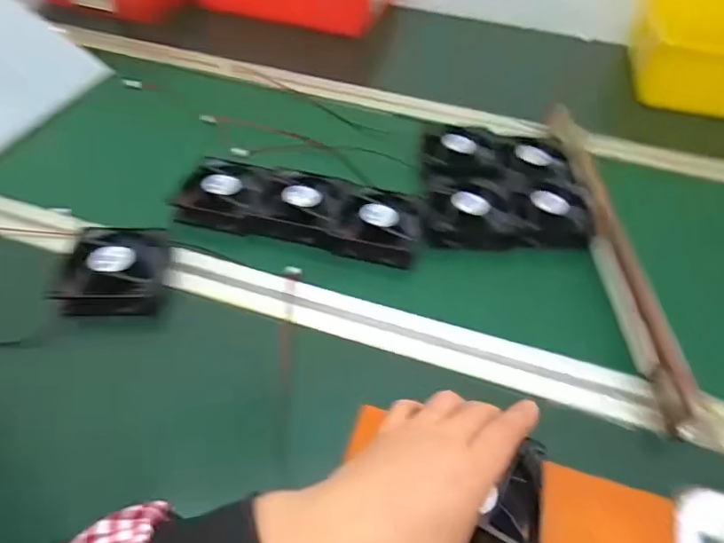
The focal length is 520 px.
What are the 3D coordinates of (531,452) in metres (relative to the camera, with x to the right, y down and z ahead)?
(0.101, 0.107, 0.308)

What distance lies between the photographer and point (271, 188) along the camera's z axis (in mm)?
508

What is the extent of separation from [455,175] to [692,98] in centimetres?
39.9

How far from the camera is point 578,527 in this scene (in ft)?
0.982

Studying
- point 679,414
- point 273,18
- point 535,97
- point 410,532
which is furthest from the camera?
point 535,97

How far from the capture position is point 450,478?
254 millimetres

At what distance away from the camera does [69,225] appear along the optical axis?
0.482 m

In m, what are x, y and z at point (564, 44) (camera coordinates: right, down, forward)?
(0.335, -0.374, 0.854)

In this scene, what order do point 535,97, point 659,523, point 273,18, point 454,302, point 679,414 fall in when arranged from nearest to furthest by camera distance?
point 659,523, point 679,414, point 454,302, point 273,18, point 535,97

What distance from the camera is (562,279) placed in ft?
1.553

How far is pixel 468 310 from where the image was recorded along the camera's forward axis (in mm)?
523

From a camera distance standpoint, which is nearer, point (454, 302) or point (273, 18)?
point (454, 302)

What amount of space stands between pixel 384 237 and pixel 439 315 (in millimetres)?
113

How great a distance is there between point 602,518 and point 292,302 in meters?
0.264

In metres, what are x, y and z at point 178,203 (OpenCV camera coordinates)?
(-0.175, -0.065, 0.493)

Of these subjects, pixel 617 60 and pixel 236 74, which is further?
pixel 617 60

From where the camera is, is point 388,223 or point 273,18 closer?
point 388,223

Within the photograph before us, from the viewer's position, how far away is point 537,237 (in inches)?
19.45

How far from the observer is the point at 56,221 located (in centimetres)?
48.7

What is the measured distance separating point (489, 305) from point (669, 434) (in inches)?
7.53

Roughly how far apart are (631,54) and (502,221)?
0.471 meters

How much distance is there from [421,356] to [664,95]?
548 mm

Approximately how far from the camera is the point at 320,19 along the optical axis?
2.595 feet
